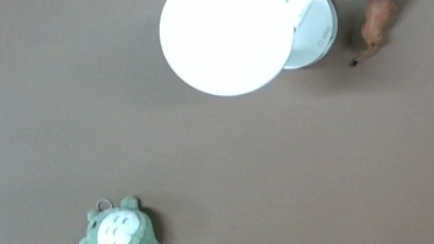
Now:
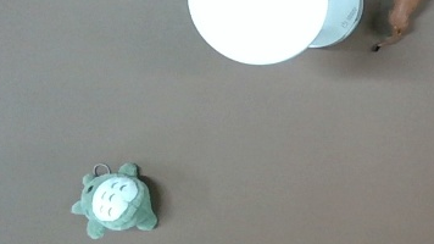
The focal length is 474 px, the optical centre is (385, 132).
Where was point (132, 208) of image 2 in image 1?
[135, 239]
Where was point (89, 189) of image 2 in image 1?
[94, 225]
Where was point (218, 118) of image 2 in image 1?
[210, 145]
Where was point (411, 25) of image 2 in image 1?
[385, 37]
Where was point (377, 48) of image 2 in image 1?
[355, 62]
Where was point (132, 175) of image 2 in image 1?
[133, 207]
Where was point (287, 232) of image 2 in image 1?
out of view
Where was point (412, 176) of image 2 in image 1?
[402, 183]
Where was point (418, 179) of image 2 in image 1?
[409, 186]
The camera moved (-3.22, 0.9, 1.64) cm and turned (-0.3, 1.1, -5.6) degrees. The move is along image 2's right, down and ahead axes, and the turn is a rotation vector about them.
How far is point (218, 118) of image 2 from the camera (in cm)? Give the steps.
In image 1: (210, 145)
Lens distortion: small
With the camera's turn undone = (210, 145) rotated by (0.3, -1.1, 5.6) degrees = (199, 125)
Parallax in x = 199 - 218 = -19 px
Pixels from centre = 199 - 385 = -186 px
Depth = (focal length · move right - pixels from centre · move ahead) / parallax = (474 · (-3.22) - (-186) · 1.64) / (-19) = (-1526.28 - (-305.04)) / (-19) = -1221.24 / (-19) = 64.3 cm
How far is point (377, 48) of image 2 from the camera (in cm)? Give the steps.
In image 1: (355, 62)
Lens distortion: small
With the camera's turn undone = (355, 62) rotated by (0.3, -1.1, 5.6) degrees = (353, 56)
Parallax in x = 353 - 377 = -24 px
Pixels from centre = 353 - 385 = -32 px
Depth = (focal length · move right - pixels from centre · move ahead) / parallax = (474 · (-3.22) - (-32) · 1.64) / (-24) = (-1526.28 - (-52.48)) / (-24) = -1473.8 / (-24) = 61.4 cm
